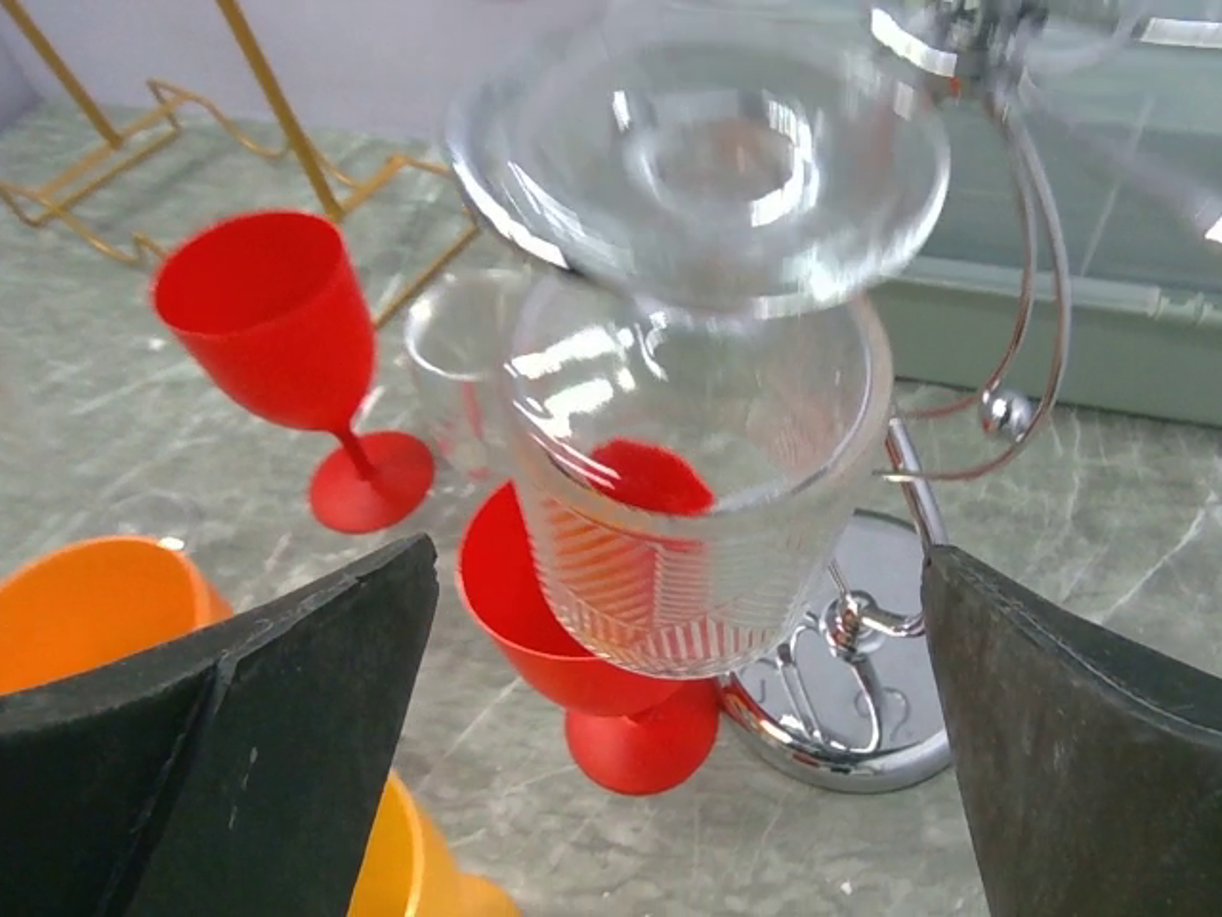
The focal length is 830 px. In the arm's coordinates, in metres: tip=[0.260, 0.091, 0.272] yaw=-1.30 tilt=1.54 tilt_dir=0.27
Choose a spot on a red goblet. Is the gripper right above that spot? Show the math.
Red goblet: at (254, 287)
Spot straight below the gripper: (730, 879)
Offset right in the picture: about -0.224 m
Offset up in the picture: about 0.236 m
Picture right, in the arm's axes = (cos(yaw), sin(yaw)) = (cos(-1.30), sin(-1.30)) = (0.267, -0.964)
Picture up, in the arm's axes = (-sin(yaw), cos(yaw)) = (0.964, 0.267)
Move = offset right * picture right + offset up * picture up = -0.224 * (0.267, -0.964) + 0.236 * (0.964, 0.267) = (0.168, 0.279) m
New position = tip + move = (0.260, 0.091) + (0.168, 0.279) = (0.428, 0.370) m
Length of the move = sqrt(0.168^2 + 0.279^2) = 0.326 m
Lined up (within 0.02 m)? 0.326 >= 0.02, so no
